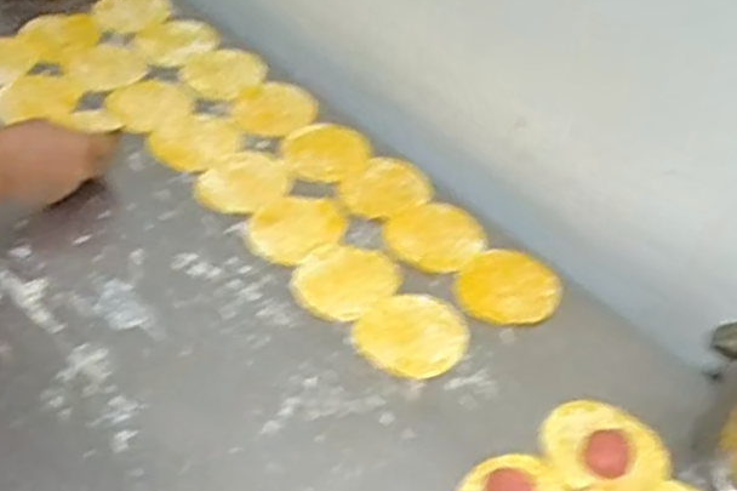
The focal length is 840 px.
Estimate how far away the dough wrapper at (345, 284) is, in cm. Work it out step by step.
Opposite edges: (290, 282), (401, 282)
Physical size ≈ 9.6 cm
Size in the image = 401 − 290 = 111 px
Depth = focal length × physical size ÷ size in the image = 840 × 9.6 ÷ 111 = 72.6 cm
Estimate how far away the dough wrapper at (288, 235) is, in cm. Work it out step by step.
Opposite edges: (243, 230), (346, 229)
Physical size ≈ 9.3 cm
Size in the image = √((346 − 243)² + (230 − 229)²) = 103 px
Depth = focal length × physical size ÷ size in the image = 840 × 9.3 ÷ 103 = 75.8 cm
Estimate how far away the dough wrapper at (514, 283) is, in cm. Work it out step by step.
Opposite edges: (453, 287), (562, 287)
Physical size ≈ 9.4 cm
Size in the image = 562 − 453 = 109 px
Depth = focal length × physical size ÷ size in the image = 840 × 9.4 ÷ 109 = 72.4 cm
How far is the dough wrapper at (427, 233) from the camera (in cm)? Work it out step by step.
Opposite edges: (381, 238), (486, 238)
Physical size ≈ 9.4 cm
Size in the image = 486 − 381 = 105 px
Depth = focal length × physical size ÷ size in the image = 840 × 9.4 ÷ 105 = 75.2 cm
